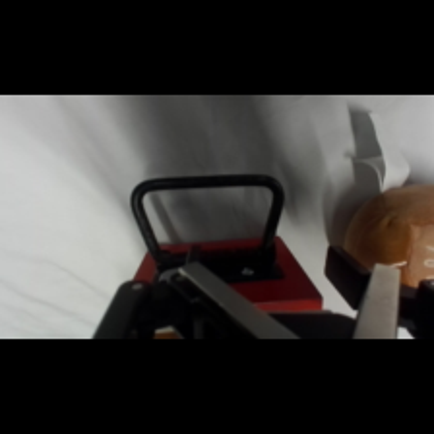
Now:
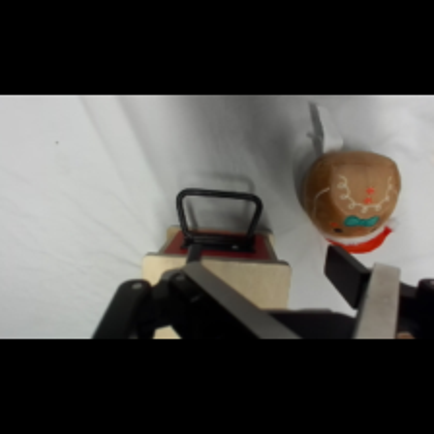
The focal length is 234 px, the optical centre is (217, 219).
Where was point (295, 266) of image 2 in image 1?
hidden
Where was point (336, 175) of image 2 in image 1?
[420, 245]
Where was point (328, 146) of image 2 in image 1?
[387, 177]
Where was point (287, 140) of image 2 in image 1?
[314, 165]
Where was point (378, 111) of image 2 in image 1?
out of view
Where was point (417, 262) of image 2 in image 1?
out of view
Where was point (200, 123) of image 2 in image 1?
[169, 148]
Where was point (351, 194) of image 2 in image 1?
out of view
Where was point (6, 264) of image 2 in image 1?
out of view
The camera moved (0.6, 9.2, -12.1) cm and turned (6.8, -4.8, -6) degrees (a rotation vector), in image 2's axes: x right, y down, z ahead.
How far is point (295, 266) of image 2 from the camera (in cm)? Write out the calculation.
In image 1: hidden, so can't triangulate
Depth ≈ 35.2 cm
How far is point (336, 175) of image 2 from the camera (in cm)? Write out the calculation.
In image 1: (420, 245)
Lens distortion: small
With the camera's turn undone = (420, 245) rotated by (-6.8, 4.8, 6) degrees = (458, 302)
Parallax in y = 302 − 175 = 127 px
Pixels from centre = 302 − 219 = 83 px
Depth = (focal length × move down − pixels from centre × move ahead) ÷ parallax = (234 × 9.2 − 83 × (-12.1)) ÷ 127 = (2152.8 − (-1004.3)) ÷ 127 = 3157.1 ÷ 127 = 24.9 cm
